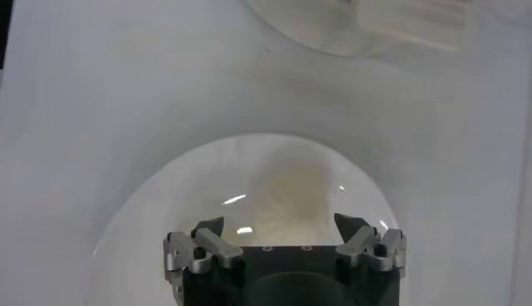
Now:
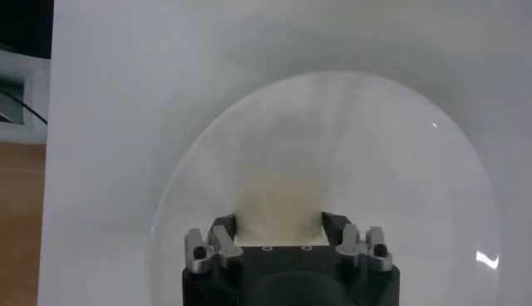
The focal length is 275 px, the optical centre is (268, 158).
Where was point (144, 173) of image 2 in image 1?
[88, 214]
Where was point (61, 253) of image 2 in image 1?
out of view
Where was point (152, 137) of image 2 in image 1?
[98, 181]
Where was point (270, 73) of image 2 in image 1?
[213, 127]
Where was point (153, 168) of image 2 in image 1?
[97, 209]
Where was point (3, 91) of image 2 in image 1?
out of view
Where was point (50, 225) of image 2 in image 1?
out of view
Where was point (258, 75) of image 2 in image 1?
[203, 128]
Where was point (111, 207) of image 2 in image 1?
[53, 245]
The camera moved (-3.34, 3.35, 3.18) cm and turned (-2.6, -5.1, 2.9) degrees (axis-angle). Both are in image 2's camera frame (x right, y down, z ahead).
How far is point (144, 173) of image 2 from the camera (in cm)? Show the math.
Match in image 1: (88, 214)
Lens distortion: small
Without the rotation = (88, 214) rotated by (2.6, 5.1, -2.9) degrees = (125, 206)
Shift in y = 206 - 173 = 33 px
Pixels from centre = 206 - 158 = 48 px
Depth = (focal length * move down - pixels from centre * move ahead) / shift = (275 * 3.35 - 48 * 3.18) / 33 = (921.25 - 152.64) / 33 = 768.61 / 33 = 23.3 cm
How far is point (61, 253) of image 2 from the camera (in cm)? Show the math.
Match in image 1: out of view, so can't triangulate
Estimated depth ≈ 21.8 cm
